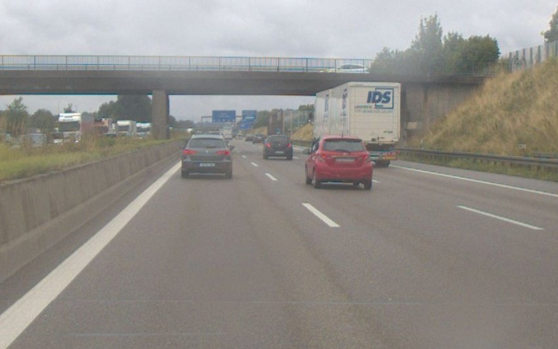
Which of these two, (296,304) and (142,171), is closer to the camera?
(296,304)

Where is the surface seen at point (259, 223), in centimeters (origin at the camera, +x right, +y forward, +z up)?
(-35, 1923, -83)

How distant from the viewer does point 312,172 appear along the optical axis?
1278 inches

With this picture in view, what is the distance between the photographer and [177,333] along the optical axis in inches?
332

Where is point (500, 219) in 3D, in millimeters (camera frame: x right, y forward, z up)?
(4224, 20707, -821)

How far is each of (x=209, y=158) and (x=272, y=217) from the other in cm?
1351

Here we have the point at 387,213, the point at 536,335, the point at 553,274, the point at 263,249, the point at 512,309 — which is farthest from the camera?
the point at 387,213

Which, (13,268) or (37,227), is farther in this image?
(37,227)

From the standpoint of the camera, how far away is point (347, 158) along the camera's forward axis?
29.4 metres

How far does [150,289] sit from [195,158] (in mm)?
23270

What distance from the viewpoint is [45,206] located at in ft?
46.4

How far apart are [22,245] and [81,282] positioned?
1.14 metres

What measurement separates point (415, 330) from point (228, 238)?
297 inches

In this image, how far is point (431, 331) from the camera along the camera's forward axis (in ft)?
28.8

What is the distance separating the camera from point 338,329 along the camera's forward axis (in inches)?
344

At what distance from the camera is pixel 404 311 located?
9.64 m

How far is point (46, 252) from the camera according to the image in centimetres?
1345

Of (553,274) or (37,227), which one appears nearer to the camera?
(553,274)

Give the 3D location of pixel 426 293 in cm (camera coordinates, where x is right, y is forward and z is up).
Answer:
(146, 1069, -112)

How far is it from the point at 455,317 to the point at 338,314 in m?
1.01

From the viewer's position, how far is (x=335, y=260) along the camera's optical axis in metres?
13.5

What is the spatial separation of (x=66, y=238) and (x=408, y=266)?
17.4ft

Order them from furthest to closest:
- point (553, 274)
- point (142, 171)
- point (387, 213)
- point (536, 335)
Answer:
point (142, 171) → point (387, 213) → point (553, 274) → point (536, 335)
